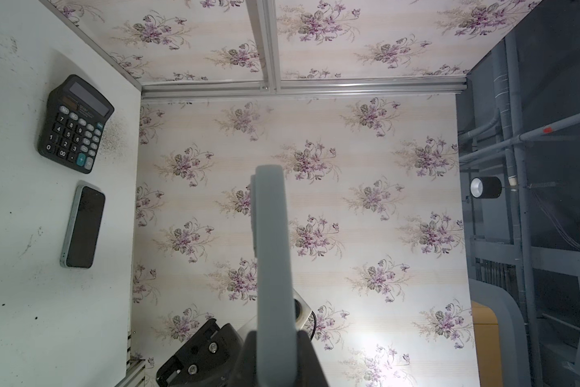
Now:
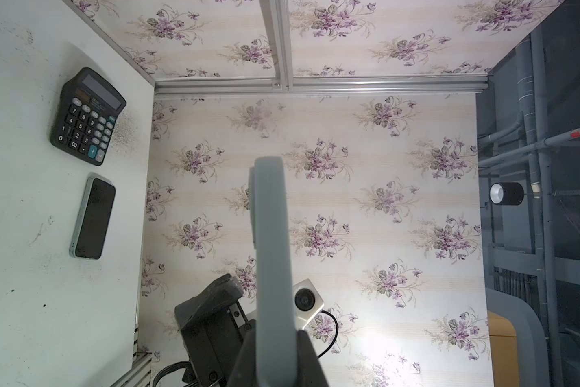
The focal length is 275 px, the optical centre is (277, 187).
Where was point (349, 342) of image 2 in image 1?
[342, 338]
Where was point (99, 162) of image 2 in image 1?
[88, 170]
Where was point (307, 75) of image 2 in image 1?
[295, 78]
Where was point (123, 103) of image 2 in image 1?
[111, 109]
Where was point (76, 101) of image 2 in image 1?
[63, 110]
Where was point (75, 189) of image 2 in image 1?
[64, 199]
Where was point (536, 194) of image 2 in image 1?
[513, 187]
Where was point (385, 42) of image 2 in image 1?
[369, 46]
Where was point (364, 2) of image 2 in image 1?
[349, 8]
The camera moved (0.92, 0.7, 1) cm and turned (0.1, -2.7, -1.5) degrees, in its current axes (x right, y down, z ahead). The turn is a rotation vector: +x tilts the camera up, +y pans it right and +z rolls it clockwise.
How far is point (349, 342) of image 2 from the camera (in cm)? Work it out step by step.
Same point in image 1: (342, 338)
Lens distortion: small, but non-square pixels can throw off triangulation
Estimated depth ≈ 76.0 cm
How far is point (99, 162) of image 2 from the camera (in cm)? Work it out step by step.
Same point in image 1: (88, 170)
Lens distortion: small
With the camera's turn undone = (88, 170) rotated by (-0.1, 2.7, 1.5) degrees = (107, 166)
Disparity in x = 107 - 99 = 8 px, too small to triangulate
Estimated depth ≈ 55.7 cm
